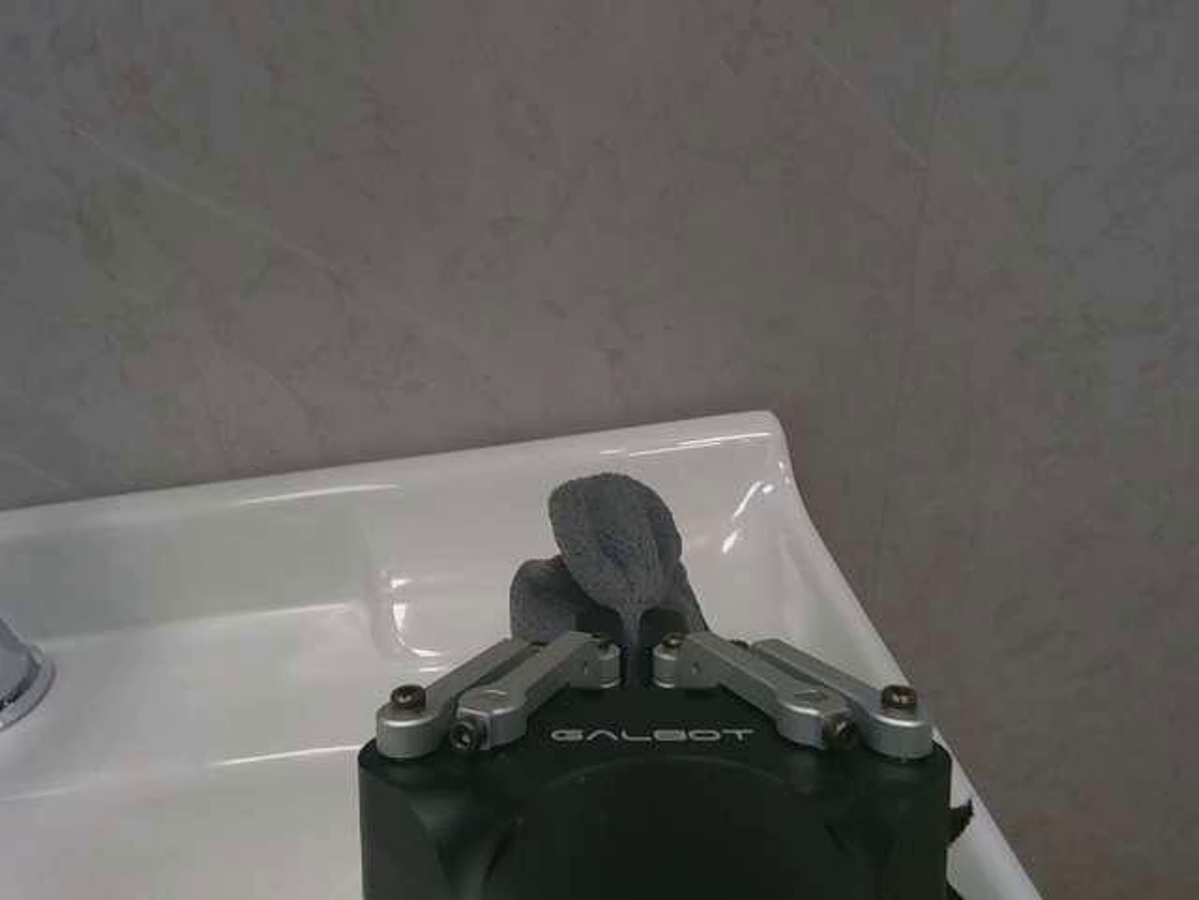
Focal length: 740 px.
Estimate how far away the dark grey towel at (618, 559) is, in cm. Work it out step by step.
Actual size: about 4.9 cm
Endpoints: (512, 589), (680, 543)
Size in pixels = sqrt((680 - 512)^2 + (589 - 543)^2) = 174 px
Distance from the camera = focal length * actual size / size in pixels = 740 * 4.9 / 174 = 20.8 cm
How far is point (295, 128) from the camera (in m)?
0.307
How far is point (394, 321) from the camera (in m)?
0.355
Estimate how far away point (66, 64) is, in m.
0.286
